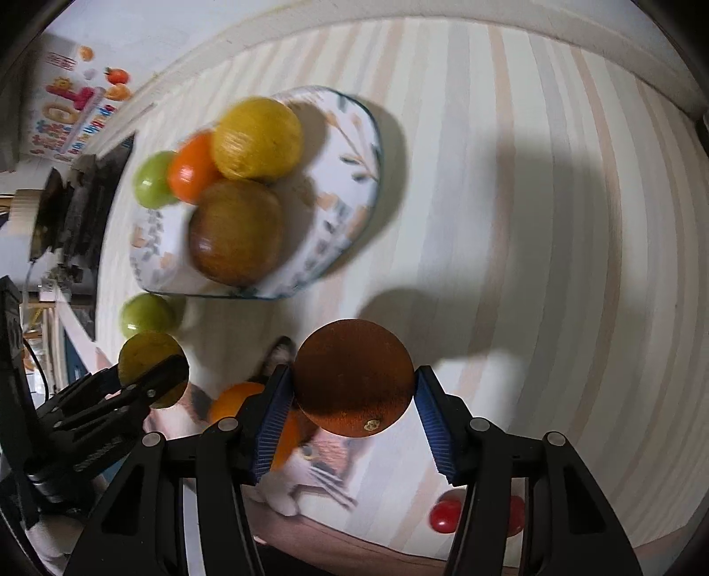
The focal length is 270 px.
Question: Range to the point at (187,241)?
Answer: 5.3 in.

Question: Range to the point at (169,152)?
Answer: 7.3 in.

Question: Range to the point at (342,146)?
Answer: 6.3 in.

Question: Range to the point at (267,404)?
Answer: 3.3 in.

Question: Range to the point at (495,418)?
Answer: 5.4 in.

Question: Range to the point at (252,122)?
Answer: 5.0 in.

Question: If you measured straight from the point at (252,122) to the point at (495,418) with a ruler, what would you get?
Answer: 8.8 in.

